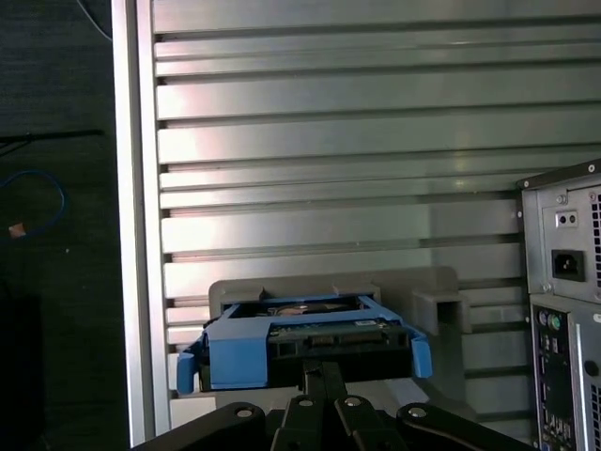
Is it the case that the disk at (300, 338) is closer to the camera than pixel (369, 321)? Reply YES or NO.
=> YES.
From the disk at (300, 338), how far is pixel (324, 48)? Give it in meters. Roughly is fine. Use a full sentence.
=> The distance from the disk at (300, 338) to pixel (324, 48) is 0.27 m.
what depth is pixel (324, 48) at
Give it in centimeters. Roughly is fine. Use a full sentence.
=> In camera coordinates, pixel (324, 48) has a depth of 33 cm.
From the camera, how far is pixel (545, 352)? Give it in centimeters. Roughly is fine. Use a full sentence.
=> Pixel (545, 352) is at a depth of 30 cm.
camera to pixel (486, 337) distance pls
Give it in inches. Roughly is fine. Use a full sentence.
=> The camera sees pixel (486, 337) at a depth of 13 in.
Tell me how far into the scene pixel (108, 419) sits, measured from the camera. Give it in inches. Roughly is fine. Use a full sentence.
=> Pixel (108, 419) is at a depth of 43 in.
